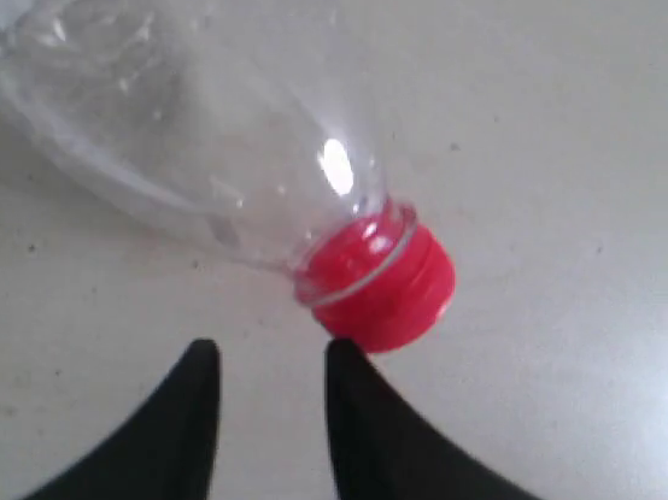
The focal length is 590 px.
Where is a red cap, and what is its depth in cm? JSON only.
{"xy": [385, 270], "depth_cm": 11.8}
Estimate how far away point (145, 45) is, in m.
0.139
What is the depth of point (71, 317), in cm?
13.8
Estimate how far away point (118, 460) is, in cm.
8.3
